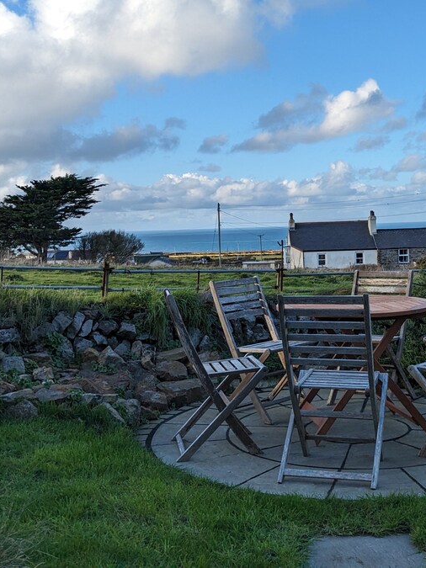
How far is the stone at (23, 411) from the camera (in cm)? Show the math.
Edge pixels: (5, 411), (38, 411)
Actual size ≈ 25.4 cm
Size in pixels = 38 - 5 = 33 px
Focal length ≈ 680 px
Distance = focal length * actual size / size in pixels = 680 * 25.4 / 33 = 523.4 cm
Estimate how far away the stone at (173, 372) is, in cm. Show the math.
Edge pixels: (154, 370), (187, 370)
Actual size ≈ 32.6 cm
Size in pixels = 187 - 154 = 33 px
Distance = focal length * actual size / size in pixels = 680 * 32.6 / 33 = 671.8 cm
